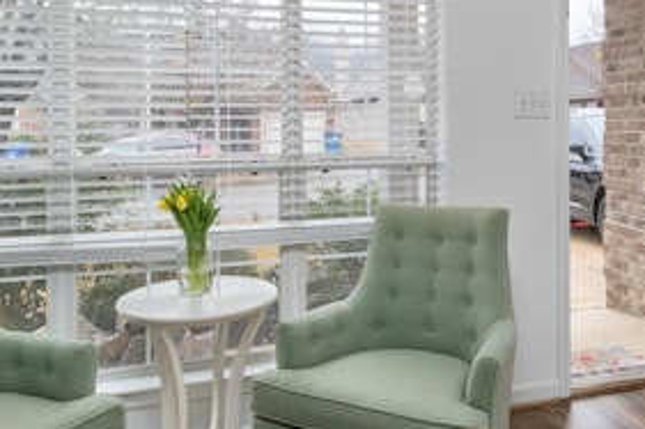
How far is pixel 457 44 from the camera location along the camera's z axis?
2.56m

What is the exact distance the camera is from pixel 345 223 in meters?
2.62

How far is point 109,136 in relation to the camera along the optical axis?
239 cm

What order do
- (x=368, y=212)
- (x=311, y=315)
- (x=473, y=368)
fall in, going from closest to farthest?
(x=473, y=368) < (x=311, y=315) < (x=368, y=212)

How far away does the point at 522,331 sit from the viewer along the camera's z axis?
2779 mm

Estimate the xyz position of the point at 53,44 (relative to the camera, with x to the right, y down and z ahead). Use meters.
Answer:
(-0.92, -0.60, 2.30)

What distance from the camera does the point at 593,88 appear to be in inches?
265

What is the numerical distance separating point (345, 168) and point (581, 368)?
5.37 ft

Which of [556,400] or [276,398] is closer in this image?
[276,398]

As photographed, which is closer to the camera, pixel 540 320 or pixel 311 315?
pixel 311 315

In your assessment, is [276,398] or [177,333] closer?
[276,398]

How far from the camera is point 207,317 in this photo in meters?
2.03

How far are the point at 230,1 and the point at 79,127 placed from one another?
0.70 meters

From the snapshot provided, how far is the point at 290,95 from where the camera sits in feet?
8.25

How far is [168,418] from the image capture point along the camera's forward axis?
2239mm

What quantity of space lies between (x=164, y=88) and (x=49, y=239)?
2.14 feet

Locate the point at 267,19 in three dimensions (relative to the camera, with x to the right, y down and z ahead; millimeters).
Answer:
(-207, -753, 2442)

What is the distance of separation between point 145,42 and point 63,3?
0.98 ft

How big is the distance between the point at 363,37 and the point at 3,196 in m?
1.41

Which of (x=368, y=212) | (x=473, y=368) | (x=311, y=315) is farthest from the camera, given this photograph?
(x=368, y=212)

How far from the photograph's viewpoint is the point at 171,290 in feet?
7.56

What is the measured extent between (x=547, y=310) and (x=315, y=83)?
1382 millimetres

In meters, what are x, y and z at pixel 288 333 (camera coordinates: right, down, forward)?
(-0.10, 0.36, 2.13)
